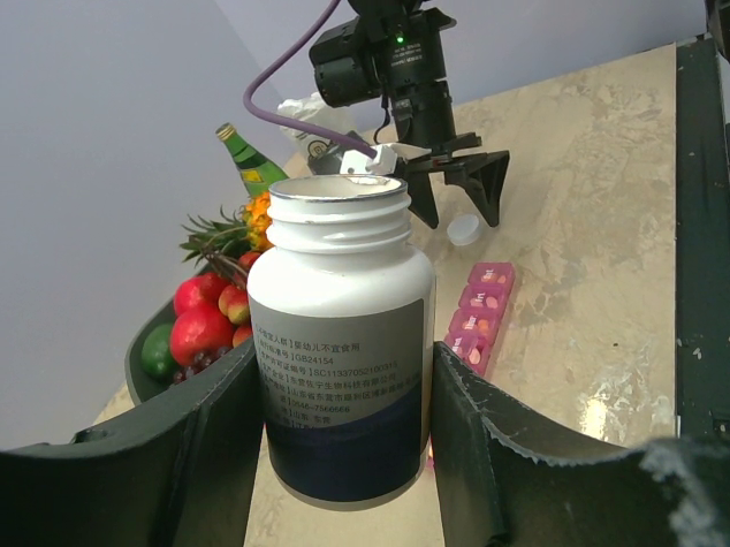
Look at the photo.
Q: Compare the depth of the spot at pixel <73, 63> and the spot at pixel <553, 189>; which is closer to the camera?
A: spot at pixel <553, 189>
Q: The white bottle seen at <341, 342> — depth? Answer in millimeters.
A: 102
Q: Estimate how far from the lens the spot at pixel <584, 283> is. Answer in millimeters.
A: 389
Q: Please report how much more distance separates the camera from the spot at pixel <635, 342> than from the spot at pixel <331, 355>. Answer in millimeters.
A: 228
